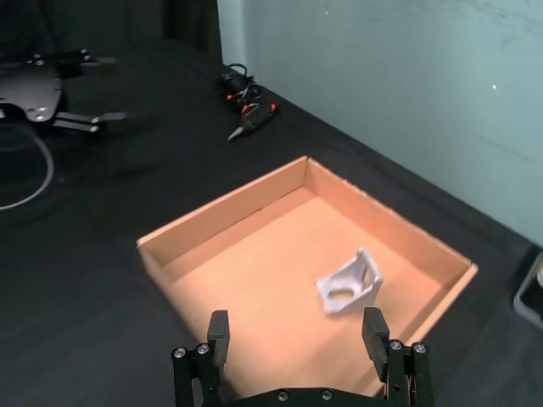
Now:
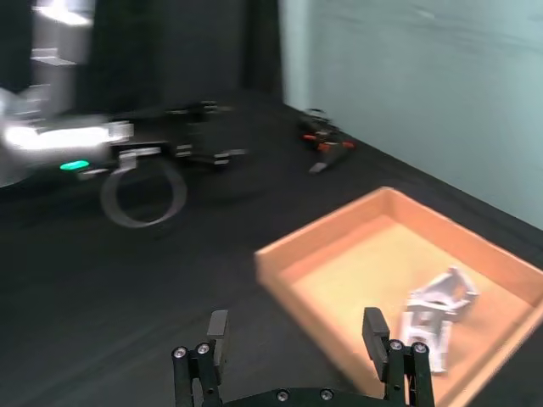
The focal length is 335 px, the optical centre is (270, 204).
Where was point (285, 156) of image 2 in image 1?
[200, 119]
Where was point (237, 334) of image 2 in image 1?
[107, 344]
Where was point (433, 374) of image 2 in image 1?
[332, 377]
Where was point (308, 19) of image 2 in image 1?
out of view
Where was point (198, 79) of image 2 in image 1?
[109, 25]
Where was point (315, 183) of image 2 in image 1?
[230, 151]
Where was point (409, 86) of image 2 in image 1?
[347, 42]
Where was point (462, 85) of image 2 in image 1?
[400, 42]
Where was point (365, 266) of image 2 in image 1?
[273, 250]
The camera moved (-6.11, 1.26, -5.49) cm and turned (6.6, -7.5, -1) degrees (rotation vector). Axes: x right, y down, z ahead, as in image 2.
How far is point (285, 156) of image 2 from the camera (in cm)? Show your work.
Match in image 1: (200, 119)
Lens distortion: small
Without the rotation = (200, 119) rotated by (-6.6, 7.5, 1) degrees = (247, 159)
Disparity in x = 247 - 285 = -38 px
Pixels from centre = 247 - 270 = -23 px
Depth = (focal length · move right - pixels from centre · move ahead) / disparity = (335 · (-6.11) - (-23) · (-5.49)) / (-38) = (-2046.85 - 126.27) / (-38) = -2173.12 / (-38) = 57.2 cm
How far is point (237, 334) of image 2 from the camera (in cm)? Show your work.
Match in image 1: (107, 344)
Lens distortion: small
Without the rotation = (107, 344) rotated by (-6.6, 7.5, 1) degrees = (148, 380)
Disparity in x = 148 - 237 = -89 px
Pixels from centre = 148 - 270 = -122 px
Depth = (focal length · move right - pixels from centre · move ahead) / disparity = (335 · (-6.11) - (-122) · (-5.49)) / (-89) = (-2046.85 - 669.78) / (-89) = -2716.63 / (-89) = 30.5 cm
